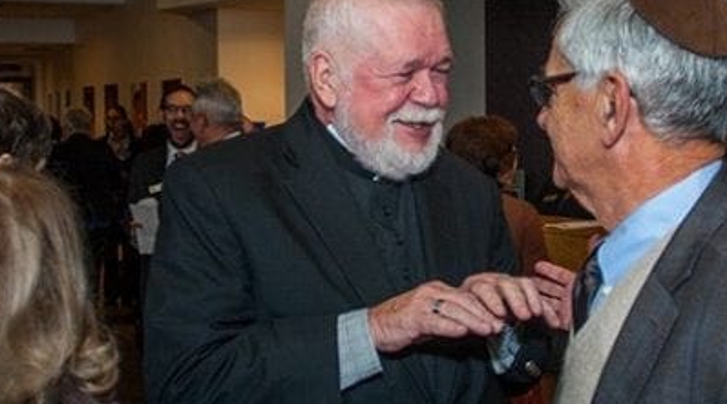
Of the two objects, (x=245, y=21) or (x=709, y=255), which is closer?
(x=709, y=255)

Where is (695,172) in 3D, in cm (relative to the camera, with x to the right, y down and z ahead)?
(43, -4, 152)

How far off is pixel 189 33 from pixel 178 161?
39.3 feet

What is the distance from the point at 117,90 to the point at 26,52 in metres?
8.36

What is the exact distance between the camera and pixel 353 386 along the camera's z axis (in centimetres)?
205

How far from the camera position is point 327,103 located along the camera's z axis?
86.2 inches

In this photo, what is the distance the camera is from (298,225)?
6.93 feet

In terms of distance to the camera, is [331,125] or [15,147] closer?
[331,125]

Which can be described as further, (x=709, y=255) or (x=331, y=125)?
(x=331, y=125)

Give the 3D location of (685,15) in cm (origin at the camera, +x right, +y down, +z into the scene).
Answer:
(40, -23, 147)

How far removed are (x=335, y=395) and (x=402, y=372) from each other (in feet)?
0.49

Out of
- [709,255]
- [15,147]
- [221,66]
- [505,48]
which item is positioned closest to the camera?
[709,255]

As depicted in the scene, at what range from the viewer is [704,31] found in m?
1.46

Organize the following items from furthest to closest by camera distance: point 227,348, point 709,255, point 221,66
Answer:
point 221,66
point 227,348
point 709,255

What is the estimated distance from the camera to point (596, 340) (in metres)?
1.51

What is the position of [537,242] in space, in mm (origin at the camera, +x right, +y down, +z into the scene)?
(597, 137, 4008)

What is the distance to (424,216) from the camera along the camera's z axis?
7.37 ft

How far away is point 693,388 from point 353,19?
1.03m

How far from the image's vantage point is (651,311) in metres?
1.41

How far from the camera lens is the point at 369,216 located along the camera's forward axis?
2.20m

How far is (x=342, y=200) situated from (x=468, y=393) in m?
0.43

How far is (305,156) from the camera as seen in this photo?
219cm

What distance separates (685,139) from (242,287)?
892mm
